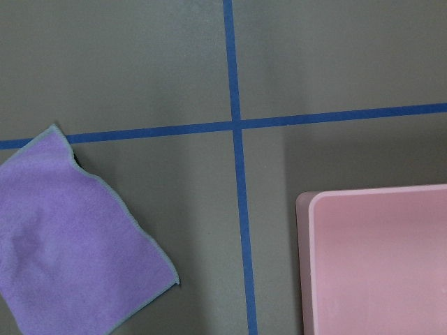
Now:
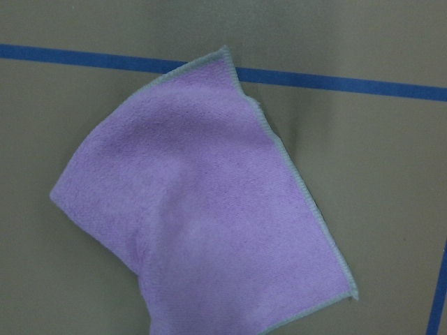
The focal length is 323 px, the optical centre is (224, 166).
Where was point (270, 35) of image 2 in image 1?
[84, 111]
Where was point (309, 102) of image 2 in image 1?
[118, 149]
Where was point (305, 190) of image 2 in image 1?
[127, 209]
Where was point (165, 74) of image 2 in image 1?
[21, 148]
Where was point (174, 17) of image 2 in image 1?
[22, 112]
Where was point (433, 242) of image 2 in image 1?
[230, 231]
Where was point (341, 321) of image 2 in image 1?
[177, 304]
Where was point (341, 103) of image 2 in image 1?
[140, 145]
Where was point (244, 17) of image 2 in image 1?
[65, 103]
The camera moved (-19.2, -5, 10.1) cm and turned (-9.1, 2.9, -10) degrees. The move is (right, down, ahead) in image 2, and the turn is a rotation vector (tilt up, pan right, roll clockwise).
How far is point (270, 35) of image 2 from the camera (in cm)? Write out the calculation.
In image 1: (84, 111)
Lens distortion: small
Corrected for the turn = (84, 111) rotated by (9.1, -2.9, 10) degrees = (74, 27)
Disparity in x = 74 − 270 = -196 px
Pixels from centre = 74 − 224 = -150 px
Depth = (focal length × move right − pixels from centre × move ahead) ÷ disparity = (323 × (-19.2) − (-150) × 10.1) ÷ (-196) = (-6201.6 − (-1515)) ÷ (-196) = -4686.6 ÷ (-196) = 23.9 cm
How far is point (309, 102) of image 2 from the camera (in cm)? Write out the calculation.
In image 1: (118, 149)
Lens distortion: small
Corrected for the turn = (118, 149) rotated by (9.1, -2.9, 10) degrees = (106, 75)
Disparity in x = 106 − 309 = -203 px
Pixels from centre = 106 − 224 = -118 px
Depth = (focal length × move right − pixels from centre × move ahead) ÷ disparity = (323 × (-19.2) − (-118) × 10.1) ÷ (-203) = (-6201.6 − (-1191.8)) ÷ (-203) = -5009.8 ÷ (-203) = 24.7 cm
